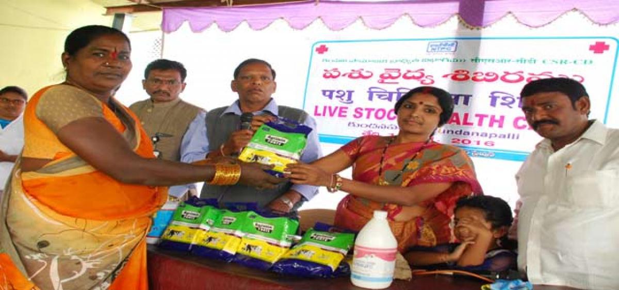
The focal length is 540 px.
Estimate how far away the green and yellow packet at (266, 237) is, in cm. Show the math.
Edge pixels: (274, 217), (260, 269)
Actual size ≈ 18.5 cm
Size in the image = √((274 - 260)² + (269 - 217)²) = 54 px
Distance from the camera = focal length · actual size / size in the image = 540 · 18.5 / 54 = 185.0 cm
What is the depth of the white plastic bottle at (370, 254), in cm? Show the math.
Edge pixels: (381, 210), (369, 289)
Actual size ≈ 23.4 cm
Size in the image = √((381 - 369)² + (289 - 210)²) = 80 px
Distance from the camera = focal length · actual size / size in the image = 540 · 23.4 / 80 = 157.9 cm
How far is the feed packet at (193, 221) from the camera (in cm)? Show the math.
Edge pixels: (207, 199), (170, 249)
Actual size ≈ 23.6 cm
Size in the image = √((207 - 170)² + (249 - 199)²) = 62 px
Distance from the camera = focal length · actual size / size in the image = 540 · 23.6 / 62 = 205.5 cm
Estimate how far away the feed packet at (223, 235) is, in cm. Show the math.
Edge pixels: (245, 211), (208, 257)
Actual size ≈ 21.1 cm
Size in the image = √((245 - 208)² + (257 - 211)²) = 59 px
Distance from the camera = focal length · actual size / size in the image = 540 · 21.1 / 59 = 193.1 cm
